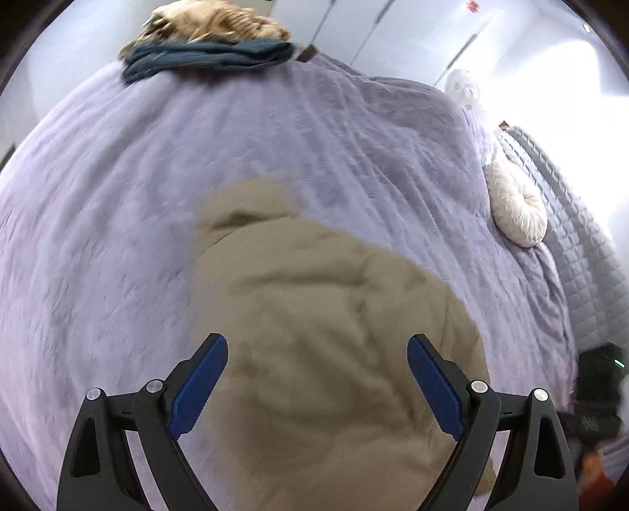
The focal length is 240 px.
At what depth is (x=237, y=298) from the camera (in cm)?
17.3

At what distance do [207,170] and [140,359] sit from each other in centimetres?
27.6

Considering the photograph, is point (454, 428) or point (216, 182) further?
point (216, 182)

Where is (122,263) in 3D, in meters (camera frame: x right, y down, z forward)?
(-0.228, -0.005, 0.219)

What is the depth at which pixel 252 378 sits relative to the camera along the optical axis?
15.2 cm

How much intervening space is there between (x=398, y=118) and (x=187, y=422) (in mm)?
794

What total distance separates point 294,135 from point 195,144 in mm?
203

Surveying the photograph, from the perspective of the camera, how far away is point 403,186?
50.9 centimetres

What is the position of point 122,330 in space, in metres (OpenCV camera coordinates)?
(-0.208, 0.067, 0.193)

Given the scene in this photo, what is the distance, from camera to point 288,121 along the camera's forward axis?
0.46 meters

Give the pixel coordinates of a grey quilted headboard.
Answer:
(569, 219)

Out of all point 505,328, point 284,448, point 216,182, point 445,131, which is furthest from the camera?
point 445,131

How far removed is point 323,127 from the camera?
51.6 cm

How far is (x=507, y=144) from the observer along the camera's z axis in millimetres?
1017

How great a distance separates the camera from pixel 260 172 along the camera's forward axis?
1.186ft

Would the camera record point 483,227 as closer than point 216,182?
No

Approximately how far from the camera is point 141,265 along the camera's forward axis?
229 millimetres

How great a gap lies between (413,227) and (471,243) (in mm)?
244

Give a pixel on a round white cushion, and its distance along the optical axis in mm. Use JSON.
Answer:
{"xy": [518, 204], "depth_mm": 649}
